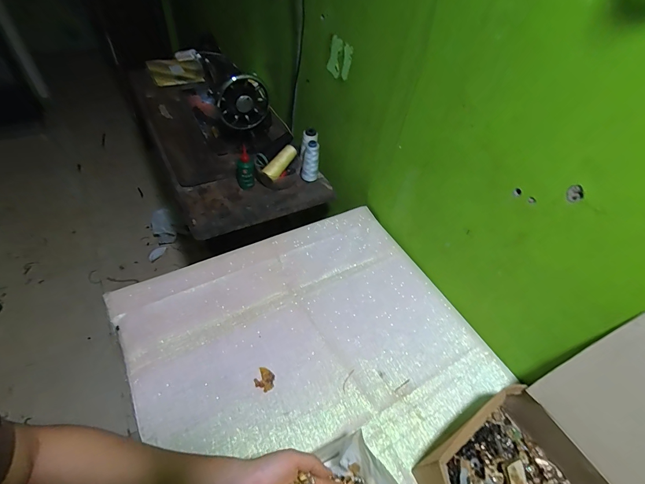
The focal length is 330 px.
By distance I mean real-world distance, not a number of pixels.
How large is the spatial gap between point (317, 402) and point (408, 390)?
160 mm

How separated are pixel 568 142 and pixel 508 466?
44.4 centimetres

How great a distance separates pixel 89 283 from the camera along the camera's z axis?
140.4cm

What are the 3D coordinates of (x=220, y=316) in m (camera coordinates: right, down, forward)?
(-0.196, 0.145, 0.628)

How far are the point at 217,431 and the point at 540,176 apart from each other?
0.613 m

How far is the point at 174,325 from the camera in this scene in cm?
60.8

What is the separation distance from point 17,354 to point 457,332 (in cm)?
152.0

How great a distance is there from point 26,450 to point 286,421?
0.327 m

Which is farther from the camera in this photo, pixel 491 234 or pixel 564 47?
pixel 491 234

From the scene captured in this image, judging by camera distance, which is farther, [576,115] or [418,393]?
[418,393]

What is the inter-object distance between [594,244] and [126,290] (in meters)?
0.766

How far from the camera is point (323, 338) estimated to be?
0.621 m

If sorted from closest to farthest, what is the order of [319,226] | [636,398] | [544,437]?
[636,398] < [544,437] < [319,226]

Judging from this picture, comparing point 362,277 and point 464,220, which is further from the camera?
point 362,277

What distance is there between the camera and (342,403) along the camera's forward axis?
1.806ft

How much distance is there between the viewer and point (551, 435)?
0.485 metres

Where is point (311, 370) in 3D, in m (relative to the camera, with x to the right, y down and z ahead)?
(-0.020, 0.229, 0.582)

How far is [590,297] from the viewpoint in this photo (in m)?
0.447

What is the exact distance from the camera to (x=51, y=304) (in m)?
1.325

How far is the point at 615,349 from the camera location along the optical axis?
41.7 centimetres

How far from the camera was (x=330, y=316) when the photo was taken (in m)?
0.652

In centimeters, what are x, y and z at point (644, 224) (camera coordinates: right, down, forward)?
(36.5, -1.9, 37.0)

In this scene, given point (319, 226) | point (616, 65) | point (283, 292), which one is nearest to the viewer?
point (616, 65)
